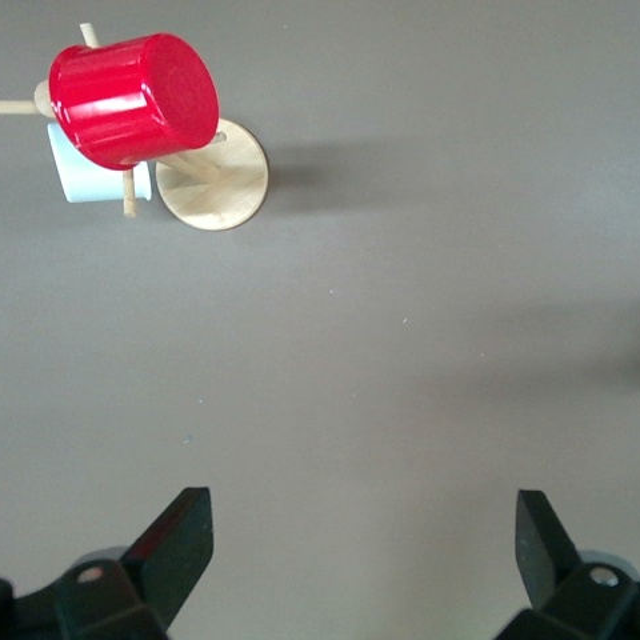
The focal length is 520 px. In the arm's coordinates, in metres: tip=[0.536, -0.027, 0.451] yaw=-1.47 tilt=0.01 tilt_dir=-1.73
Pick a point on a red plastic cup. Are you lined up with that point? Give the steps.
Red plastic cup: pixel (132, 96)
Spot straight below the gripper: (383, 342)
Offset right in the image ~ -0.134 m
Offset up in the image ~ 0.183 m
Image right, in the arm's axes = (cos(yaw), sin(yaw)) = (cos(-1.47), sin(-1.47)) = (0.101, -0.995)
Image up, in the arm's axes = (-sin(yaw), cos(yaw)) = (0.995, 0.101)
Move = offset right * image right + offset up * image up = -0.134 * (0.101, -0.995) + 0.183 * (0.995, 0.101) = (0.169, 0.152) m
Goal = tip + move = (0.536, -0.027) + (0.169, 0.152) = (0.705, 0.125) m
Distance to move = sqrt(0.169**2 + 0.152**2) = 0.227 m
Lined up (within 0.02 m)? 0.227 >= 0.02, so no
